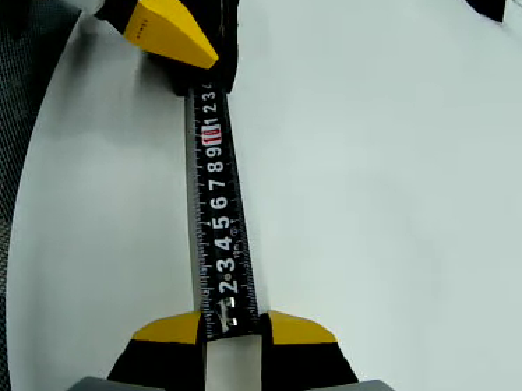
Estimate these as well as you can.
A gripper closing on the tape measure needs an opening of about 2.1 cm.
